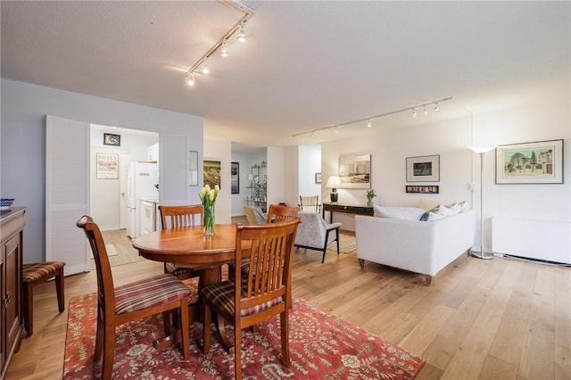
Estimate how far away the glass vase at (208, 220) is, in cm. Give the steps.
Edge pixels: (209, 204), (209, 236)
Physical size ≈ 25.9 cm
Size in pixels = 236 - 204 = 32 px
Focal length ≈ 250 px
Depth = focal length * physical size / size in pixels = 250 * 25.9 / 32 = 202.3 cm
